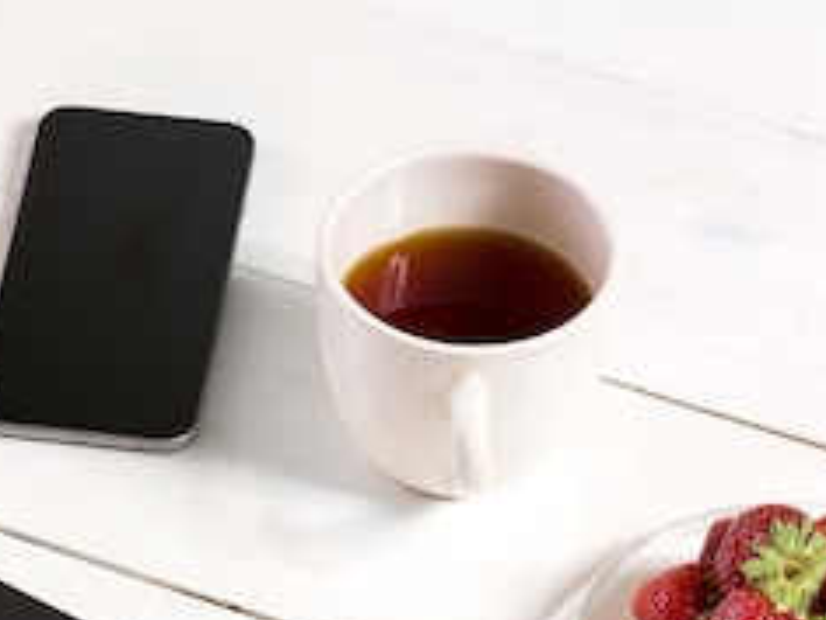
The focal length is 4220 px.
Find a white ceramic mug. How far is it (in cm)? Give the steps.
Location: (449, 380)
Edge pixels: (453, 495), (467, 152)
Span in the image = sqrt((467 - 453)^2 + (495 - 152)^2) = 343 px
Physical span ≈ 9.8 cm
Depth = focal length * physical span / span in the image = 4220 * 9.8 / 343 = 120.6 cm
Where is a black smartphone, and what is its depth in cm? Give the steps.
Location: (113, 278)
Edge pixels: (61, 439), (169, 117)
Span in the image = sqrt((169 - 61)^2 + (439 - 117)^2) = 340 px
Physical span ≈ 10.3 cm
Depth = focal length * physical span / span in the image = 4220 * 10.3 / 340 = 127.8 cm
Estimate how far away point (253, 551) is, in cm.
123.6
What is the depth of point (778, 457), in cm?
124.6
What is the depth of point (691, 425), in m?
1.255
